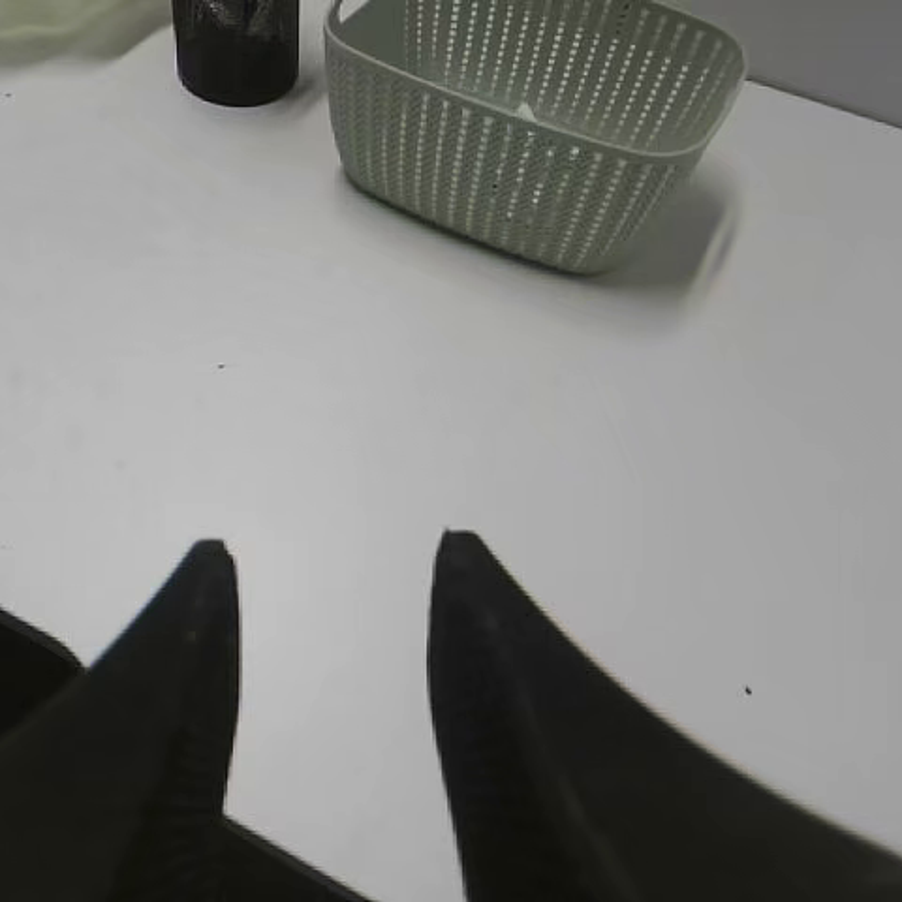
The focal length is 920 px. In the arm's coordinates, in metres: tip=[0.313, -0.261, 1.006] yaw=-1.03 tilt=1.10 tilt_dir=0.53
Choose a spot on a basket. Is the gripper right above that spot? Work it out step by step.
Basket: at (536, 126)
Going straight down, the gripper lands: below the image
Gap right in the image ≈ 0.099 m
Gap up in the image ≈ 0.315 m
Image right, in the arm's axes = (cos(yaw), sin(yaw)) = (cos(-1.03), sin(-1.03)) = (0.515, -0.857)
Image up, in the arm's axes = (-sin(yaw), cos(yaw)) = (0.857, 0.515)
Move = gap right · image right + gap up · image up = 0.099 · (0.515, -0.857) + 0.315 · (0.857, 0.515) = (0.321, 0.077) m
Target = tip + move = (0.313, -0.261) + (0.321, 0.077) = (0.634, -0.184) m
Length of the move = √(0.321² + 0.077²) = 0.330 m
Lined up (within 0.02 m)? 0.330 ≥ 0.02, so no
